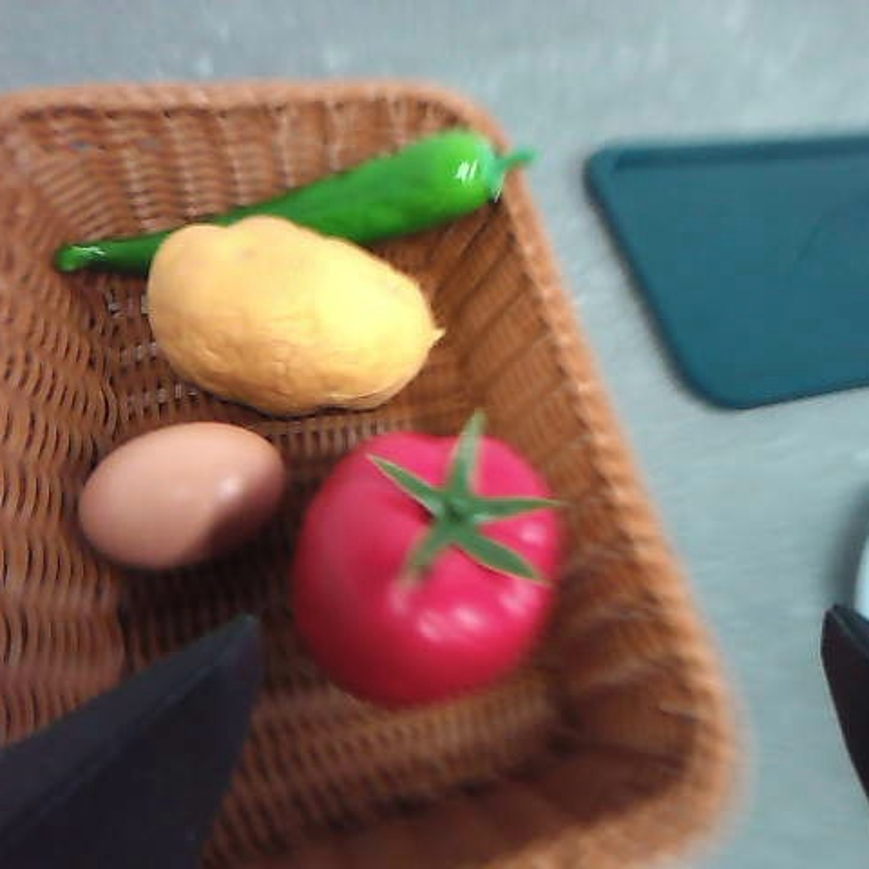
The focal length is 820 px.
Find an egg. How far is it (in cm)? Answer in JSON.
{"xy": [181, 495], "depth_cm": 25.0}
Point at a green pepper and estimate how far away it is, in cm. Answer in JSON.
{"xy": [343, 203], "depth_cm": 31.7}
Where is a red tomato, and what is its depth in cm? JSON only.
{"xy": [428, 583], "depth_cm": 22.0}
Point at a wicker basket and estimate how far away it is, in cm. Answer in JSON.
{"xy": [639, 600], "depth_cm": 25.4}
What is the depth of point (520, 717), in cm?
27.8
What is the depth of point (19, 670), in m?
0.21
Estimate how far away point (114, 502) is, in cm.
24.6
